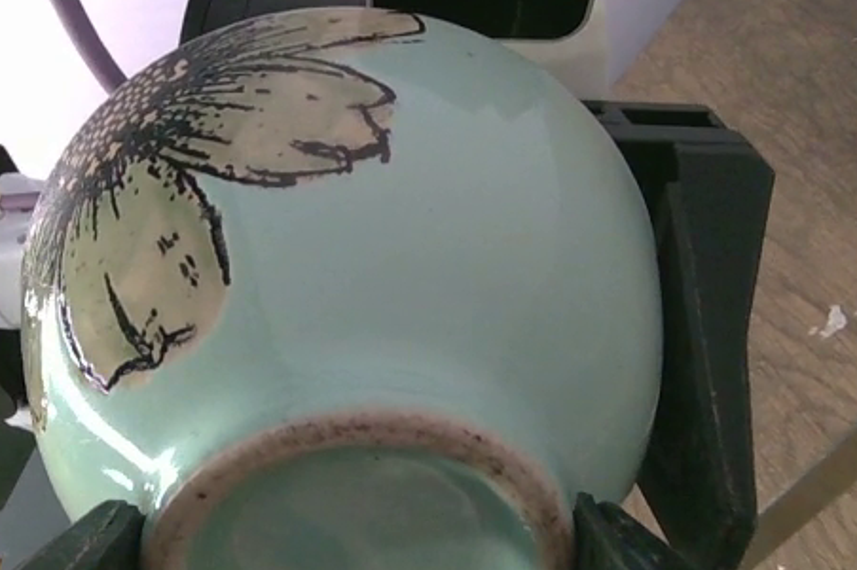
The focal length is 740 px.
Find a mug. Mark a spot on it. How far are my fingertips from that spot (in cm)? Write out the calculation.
Where the fingertips would meet: pixel (359, 545), depth ≈ 9.5 cm
Mug: pixel (344, 324), depth ≈ 8.6 cm
Ahead = object depth - fingertip depth = 8.6 - 9.5 = -0.9 cm
Right of the fingertips ≈ -0.2 cm
Down from the fingertips ≈ -2.9 cm
Straight-line distance = √(ahead² + right² + down²) = √((-0.9)² + (-0.2)² + (-2.9)²) = 3.0 cm
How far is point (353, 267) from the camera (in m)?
0.09
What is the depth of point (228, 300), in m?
0.09
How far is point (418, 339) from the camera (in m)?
0.09
